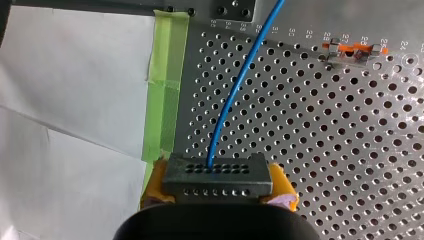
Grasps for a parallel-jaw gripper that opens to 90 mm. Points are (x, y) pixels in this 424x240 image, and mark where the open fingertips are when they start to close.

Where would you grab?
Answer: [[341, 75], [351, 31]]

